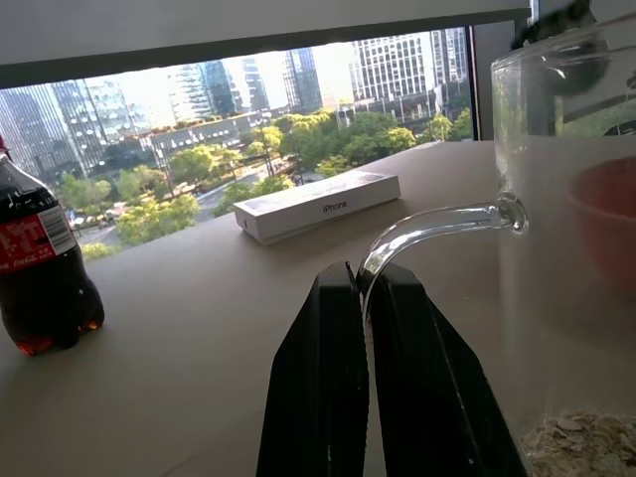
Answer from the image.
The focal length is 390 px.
### Distance between pixel x=249, y=26 and pixel x=165, y=63 please
a: 9 cm
b: 14 cm
b

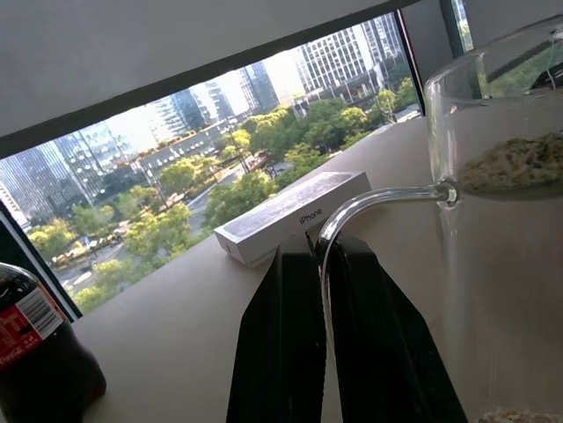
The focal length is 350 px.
### Distance between pixel x=62, y=70 and pixel x=18, y=105 please
a: 5 cm
b: 7 cm
b

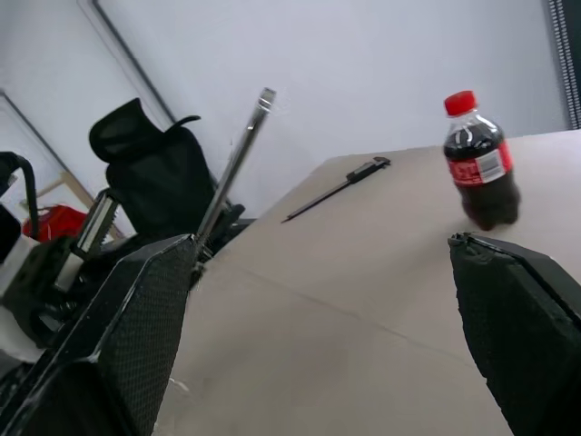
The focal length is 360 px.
### Distance between pixel x=123, y=283 and pixel x=379, y=158 please
a: 44 cm
b: 68 cm
b

